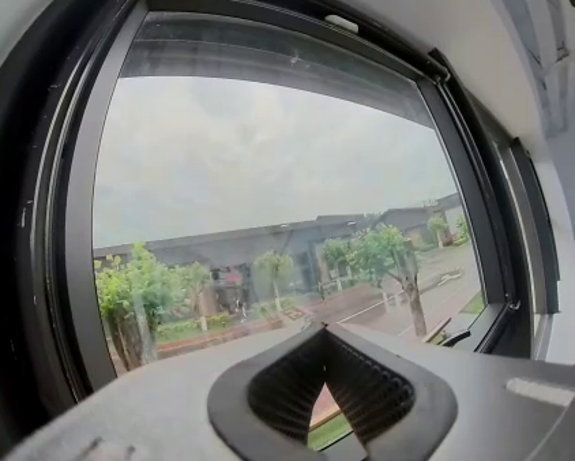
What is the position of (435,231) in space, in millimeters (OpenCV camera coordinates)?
(384, 4, 453)

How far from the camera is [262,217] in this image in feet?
1.036

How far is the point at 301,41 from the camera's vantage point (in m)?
0.364

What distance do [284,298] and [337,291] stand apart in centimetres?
9.7

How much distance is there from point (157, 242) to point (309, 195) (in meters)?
0.242

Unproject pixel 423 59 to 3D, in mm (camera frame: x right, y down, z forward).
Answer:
(346, -465, 375)

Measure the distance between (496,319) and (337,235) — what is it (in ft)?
1.513

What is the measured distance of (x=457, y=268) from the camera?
1.542ft

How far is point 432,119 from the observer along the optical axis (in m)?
0.497

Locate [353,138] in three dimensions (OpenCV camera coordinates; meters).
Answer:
(0.134, -0.193, 0.389)

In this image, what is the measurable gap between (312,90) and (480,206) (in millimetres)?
530

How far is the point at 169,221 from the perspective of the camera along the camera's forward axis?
27.0 cm

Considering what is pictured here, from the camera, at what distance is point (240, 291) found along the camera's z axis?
0.295 m

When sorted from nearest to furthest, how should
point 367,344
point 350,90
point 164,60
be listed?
point 367,344 < point 164,60 < point 350,90

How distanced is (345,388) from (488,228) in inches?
23.94

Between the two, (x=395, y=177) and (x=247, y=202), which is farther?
(x=395, y=177)

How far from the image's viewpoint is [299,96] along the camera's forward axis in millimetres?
353

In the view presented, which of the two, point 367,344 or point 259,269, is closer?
point 367,344

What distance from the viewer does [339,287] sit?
349 mm

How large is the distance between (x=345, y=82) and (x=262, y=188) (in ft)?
1.088

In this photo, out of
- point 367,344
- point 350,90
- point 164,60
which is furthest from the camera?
point 350,90

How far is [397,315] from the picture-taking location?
384 mm

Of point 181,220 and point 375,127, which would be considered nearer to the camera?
point 181,220
